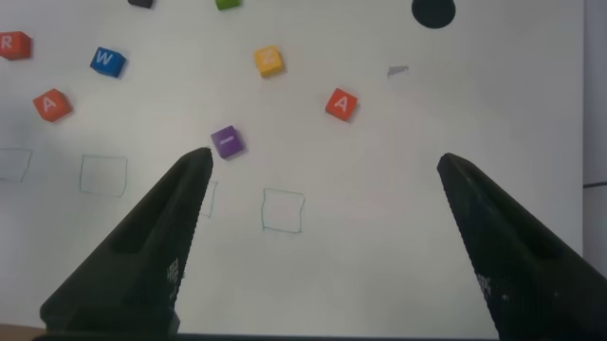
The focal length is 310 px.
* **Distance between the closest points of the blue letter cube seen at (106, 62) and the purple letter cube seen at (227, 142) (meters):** 0.153
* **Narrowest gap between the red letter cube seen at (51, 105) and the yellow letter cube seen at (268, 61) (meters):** 0.242
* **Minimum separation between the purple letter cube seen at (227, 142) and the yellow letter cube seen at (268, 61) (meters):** 0.075
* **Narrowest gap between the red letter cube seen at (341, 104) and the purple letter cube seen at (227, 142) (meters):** 0.111
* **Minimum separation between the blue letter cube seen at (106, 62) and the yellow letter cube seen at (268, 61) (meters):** 0.170
